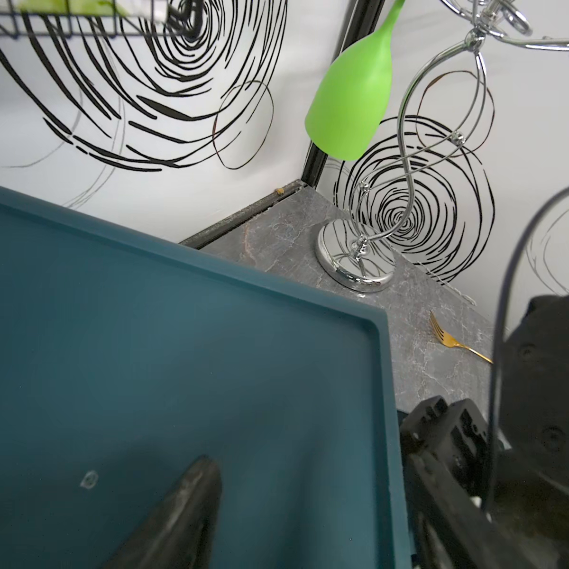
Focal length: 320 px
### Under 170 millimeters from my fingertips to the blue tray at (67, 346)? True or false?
true

